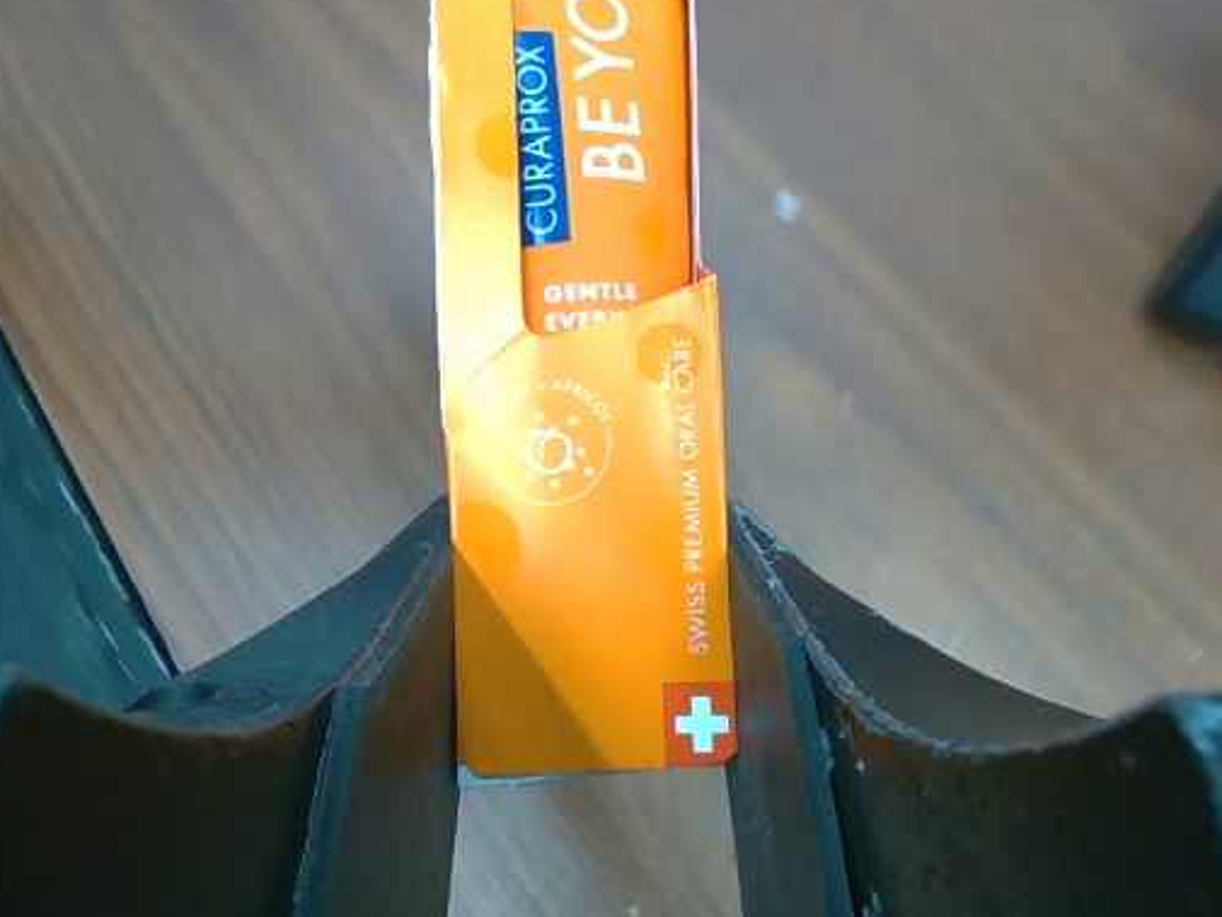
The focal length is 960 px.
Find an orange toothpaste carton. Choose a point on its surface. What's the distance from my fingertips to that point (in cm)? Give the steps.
Where the fingertips would meet: at (593, 519), depth ≈ 14.9 cm
Orange toothpaste carton: at (579, 354), depth ≈ 12.1 cm
Forward = object depth - fingertip depth = 12.1 - 14.9 = -2.8 cm
Right of the fingertips ≈ -0.2 cm
Down from the fingertips ≈ -2.4 cm
Total distance = sqrt(forward^2 + right^2 + down^2) = sqrt((-2.8)^2 + (-0.2)^2 + (-2.4)^2) = 3.7 cm
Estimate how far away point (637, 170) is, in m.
0.130
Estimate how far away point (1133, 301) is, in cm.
29.1
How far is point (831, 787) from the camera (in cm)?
7.0
